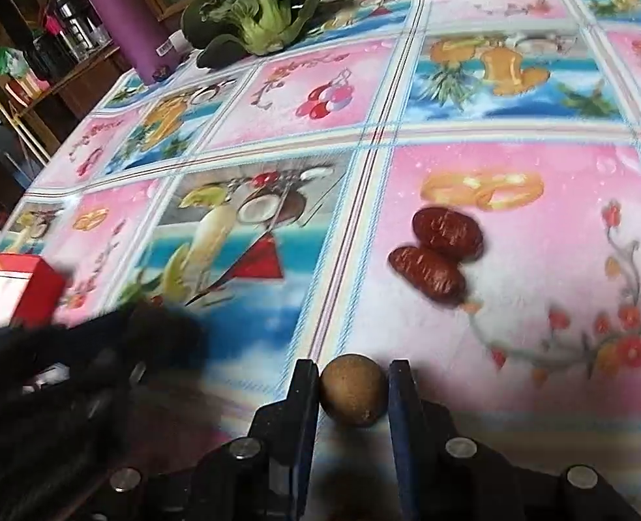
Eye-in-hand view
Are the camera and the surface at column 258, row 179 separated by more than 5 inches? Yes
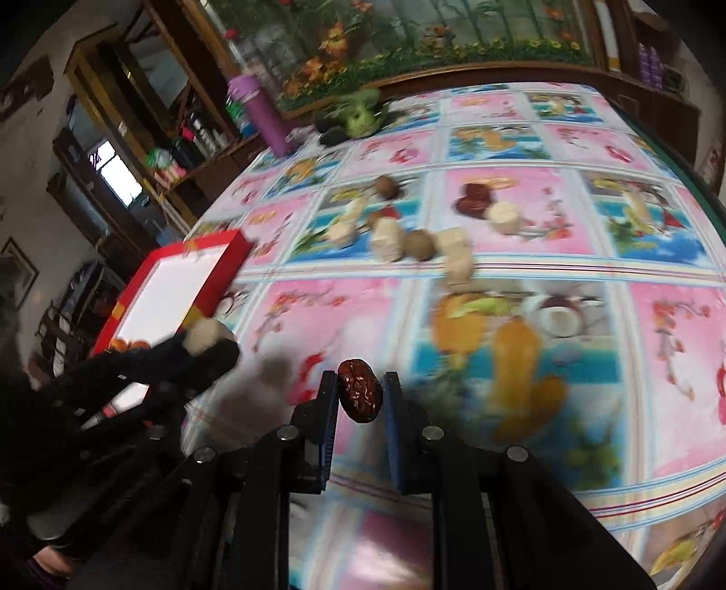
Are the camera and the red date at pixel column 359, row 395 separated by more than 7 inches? No
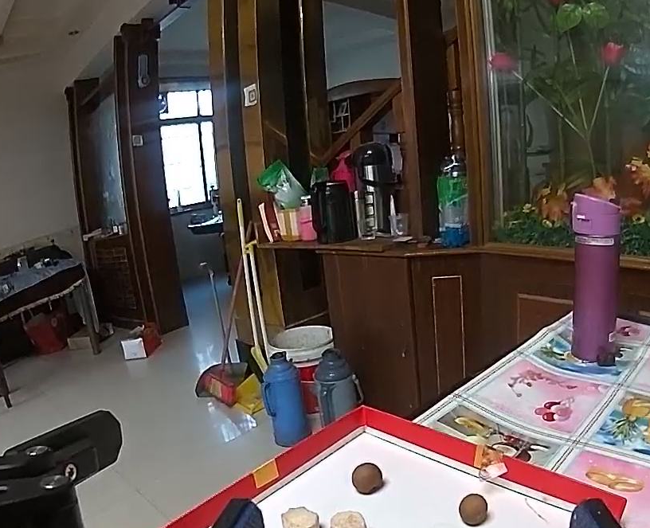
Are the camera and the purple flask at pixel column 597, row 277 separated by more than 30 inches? No
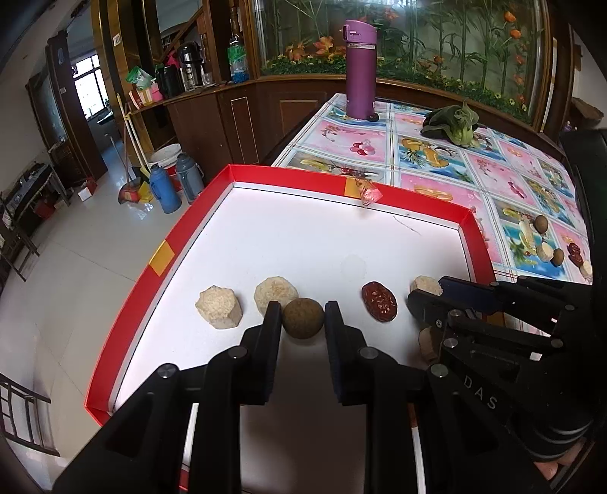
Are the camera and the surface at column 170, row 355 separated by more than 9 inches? No
